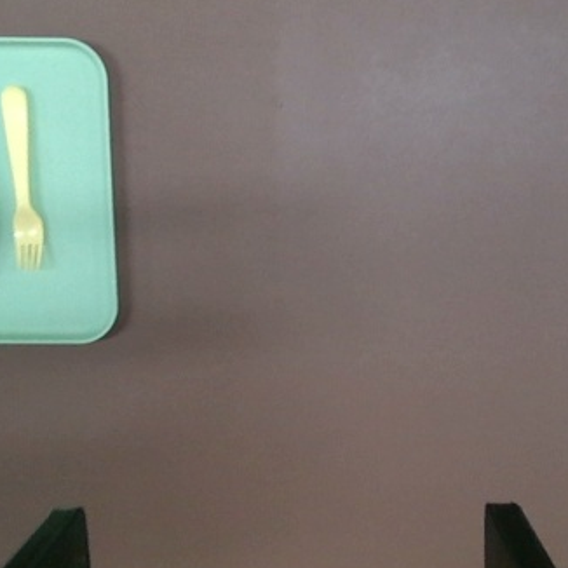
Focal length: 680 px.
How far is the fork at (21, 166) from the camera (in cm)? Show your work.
Actual size ~ 16.0 cm
Endpoints: (14, 85), (32, 269)
Size in pixels = sqrt((32 - 14)**2 + (269 - 85)**2) = 185 px
Depth = focal length * actual size / size in pixels = 680 * 16.0 / 185 = 58.8 cm
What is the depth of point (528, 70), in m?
0.59
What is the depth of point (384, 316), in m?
0.63
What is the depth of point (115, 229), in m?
0.60
